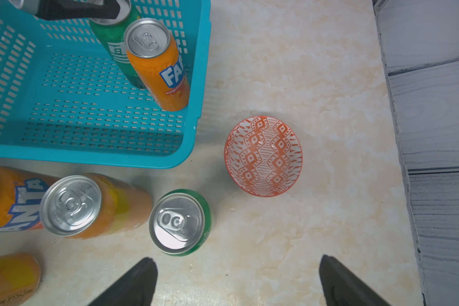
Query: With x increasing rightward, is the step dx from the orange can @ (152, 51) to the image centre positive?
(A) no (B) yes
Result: B
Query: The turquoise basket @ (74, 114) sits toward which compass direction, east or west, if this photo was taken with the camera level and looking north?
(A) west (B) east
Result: A
